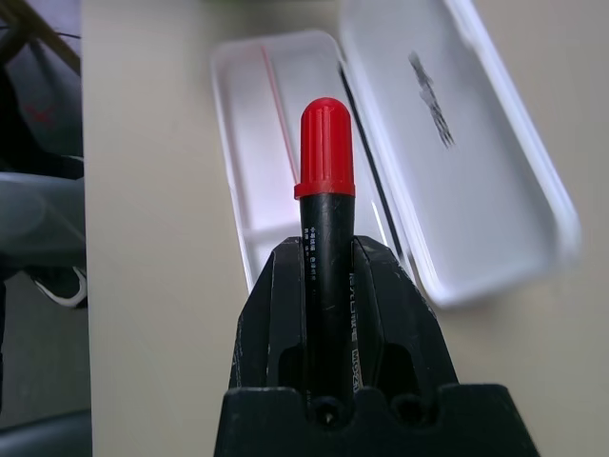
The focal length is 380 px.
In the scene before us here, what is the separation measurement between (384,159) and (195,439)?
0.176m

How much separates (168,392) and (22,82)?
1.289 metres

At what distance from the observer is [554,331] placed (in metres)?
0.198

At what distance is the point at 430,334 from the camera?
0.273 ft

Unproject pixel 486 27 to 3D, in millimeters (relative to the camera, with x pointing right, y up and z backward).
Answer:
(138, 147, -272)

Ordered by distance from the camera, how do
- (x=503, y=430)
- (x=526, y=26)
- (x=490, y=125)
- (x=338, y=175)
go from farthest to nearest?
1. (x=526, y=26)
2. (x=490, y=125)
3. (x=338, y=175)
4. (x=503, y=430)

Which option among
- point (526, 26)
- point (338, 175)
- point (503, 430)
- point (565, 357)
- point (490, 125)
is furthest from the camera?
point (526, 26)

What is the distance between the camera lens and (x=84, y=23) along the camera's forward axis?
10.87 inches

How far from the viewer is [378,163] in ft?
0.716

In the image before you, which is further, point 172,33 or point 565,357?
point 172,33

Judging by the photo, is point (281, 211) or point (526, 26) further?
point (526, 26)

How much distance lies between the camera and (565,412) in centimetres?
18.4

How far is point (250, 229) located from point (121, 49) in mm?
170

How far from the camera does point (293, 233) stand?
8.48 inches

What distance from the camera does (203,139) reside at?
242 millimetres

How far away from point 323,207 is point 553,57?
0.827 feet

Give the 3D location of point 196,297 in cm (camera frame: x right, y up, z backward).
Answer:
(-5.6, -3.8, -20.5)

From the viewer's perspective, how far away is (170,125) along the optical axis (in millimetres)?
245

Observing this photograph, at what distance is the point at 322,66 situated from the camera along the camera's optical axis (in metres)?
0.258

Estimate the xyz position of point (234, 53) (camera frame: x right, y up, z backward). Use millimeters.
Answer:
(-46, 123, -266)

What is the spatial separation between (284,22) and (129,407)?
26.8 cm

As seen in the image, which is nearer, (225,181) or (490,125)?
(490,125)

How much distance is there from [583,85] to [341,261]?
252 millimetres
